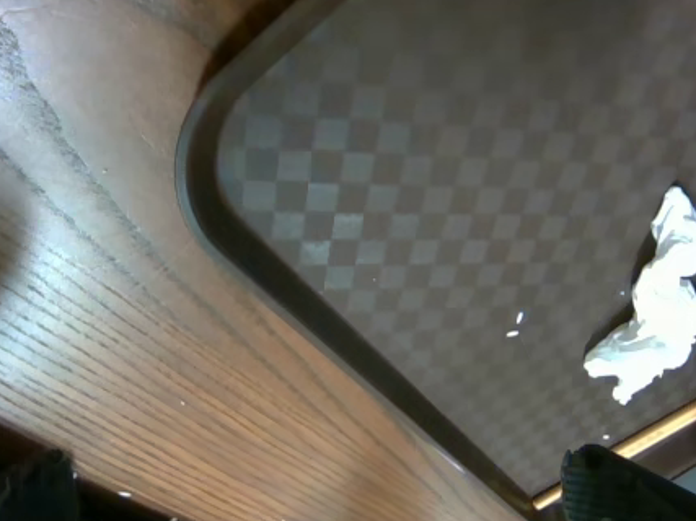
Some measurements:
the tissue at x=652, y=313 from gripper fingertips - 255 millimetres.
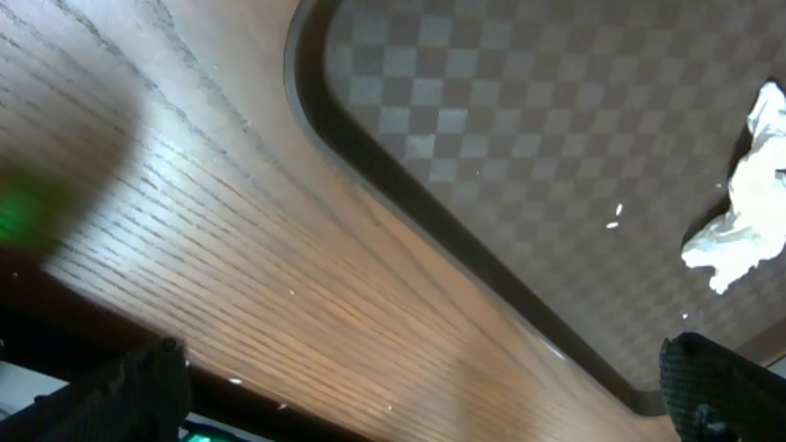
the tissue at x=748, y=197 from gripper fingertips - 252 millimetres.
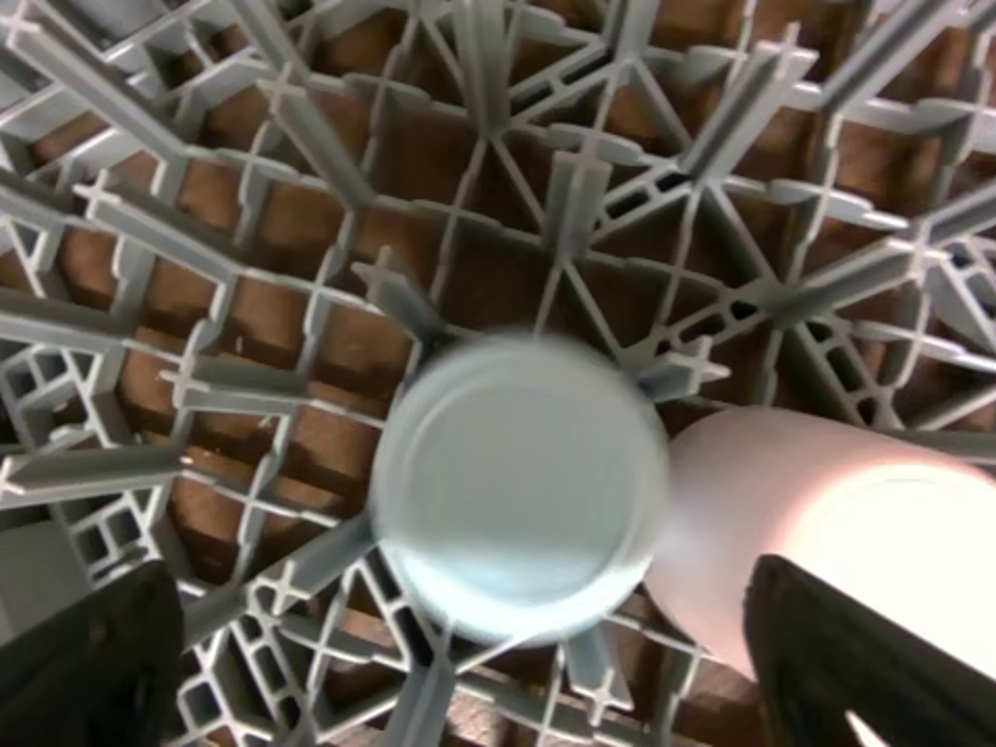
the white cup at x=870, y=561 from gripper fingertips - 81 millimetres.
